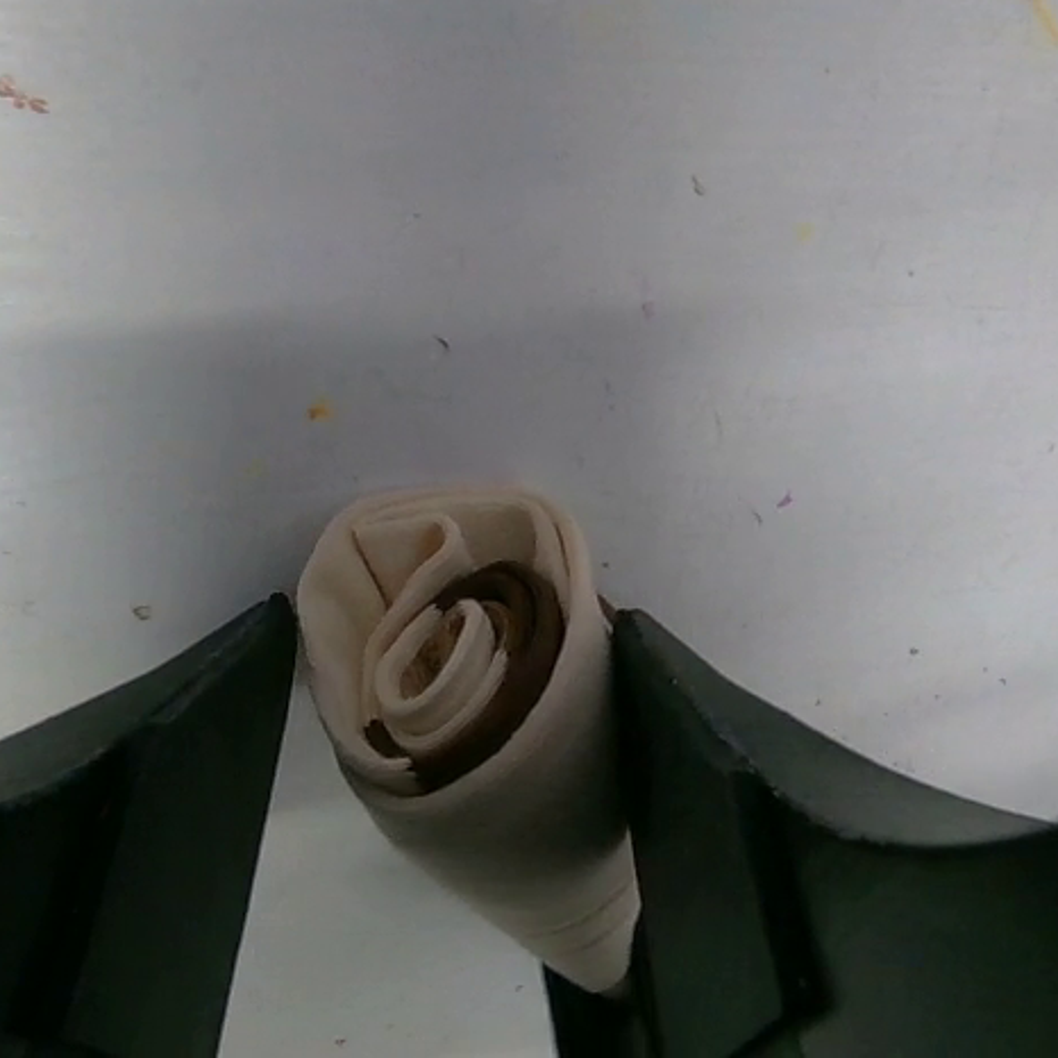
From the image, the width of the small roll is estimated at 41 millimetres.
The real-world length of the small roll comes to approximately 69 millimetres.
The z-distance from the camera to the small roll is 136 millimetres.
